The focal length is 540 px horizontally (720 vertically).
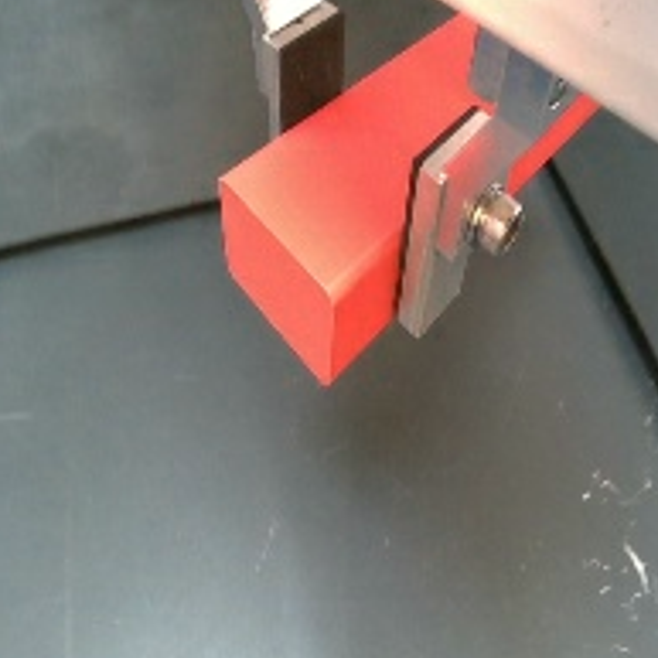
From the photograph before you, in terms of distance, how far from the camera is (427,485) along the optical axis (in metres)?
0.212

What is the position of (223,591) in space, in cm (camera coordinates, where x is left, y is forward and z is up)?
(3.9, 19.3, -7.2)

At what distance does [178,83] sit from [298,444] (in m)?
0.142

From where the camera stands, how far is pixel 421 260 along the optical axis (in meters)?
0.118

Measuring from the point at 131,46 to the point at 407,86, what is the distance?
157 millimetres

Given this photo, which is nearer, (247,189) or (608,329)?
(247,189)

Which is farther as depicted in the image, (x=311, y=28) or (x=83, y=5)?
(x=83, y=5)

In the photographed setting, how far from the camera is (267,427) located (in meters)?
0.223

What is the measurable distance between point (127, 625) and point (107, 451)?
5.4 cm

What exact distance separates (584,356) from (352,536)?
12.3cm

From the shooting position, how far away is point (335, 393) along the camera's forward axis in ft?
0.755

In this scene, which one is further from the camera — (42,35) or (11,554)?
(42,35)

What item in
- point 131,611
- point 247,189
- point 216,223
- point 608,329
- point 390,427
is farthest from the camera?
point 216,223

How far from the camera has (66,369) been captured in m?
0.234

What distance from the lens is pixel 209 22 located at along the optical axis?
0.253 m

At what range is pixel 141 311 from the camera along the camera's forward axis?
24.8 centimetres

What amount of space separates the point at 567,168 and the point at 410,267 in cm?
19.6

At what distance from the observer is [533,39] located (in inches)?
2.82

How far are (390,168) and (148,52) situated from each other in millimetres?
168

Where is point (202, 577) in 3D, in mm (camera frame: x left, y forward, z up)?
(47, 195, -69)

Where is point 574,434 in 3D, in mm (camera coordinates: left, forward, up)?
(-103, 222, -33)

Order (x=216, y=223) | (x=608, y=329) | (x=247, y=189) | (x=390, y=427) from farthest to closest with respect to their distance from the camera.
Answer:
(x=216, y=223) → (x=608, y=329) → (x=390, y=427) → (x=247, y=189)

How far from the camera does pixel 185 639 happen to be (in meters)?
0.186
